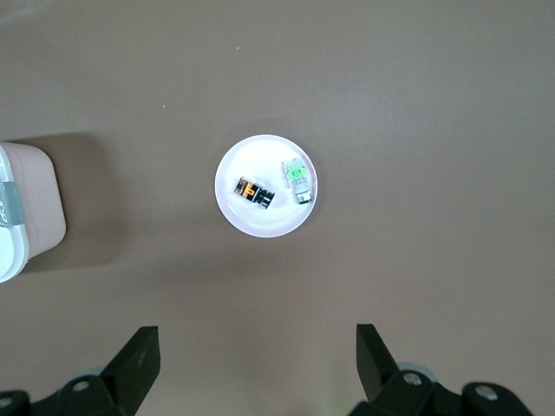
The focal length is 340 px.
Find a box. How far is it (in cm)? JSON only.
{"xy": [27, 213], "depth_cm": 52.4}
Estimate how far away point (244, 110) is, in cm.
60.1
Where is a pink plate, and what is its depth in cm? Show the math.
Pixel: (259, 224)
Edges: (214, 186), (317, 186)
Apparent span = 317 - 214 = 103 px
True span ≈ 18.6 cm
Depth = focal length × true span / apparent span = 340 × 18.6 / 103 = 61.4 cm
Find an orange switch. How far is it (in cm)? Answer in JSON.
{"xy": [252, 193], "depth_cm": 58.5}
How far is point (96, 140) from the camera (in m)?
0.620
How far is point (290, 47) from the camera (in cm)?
58.1
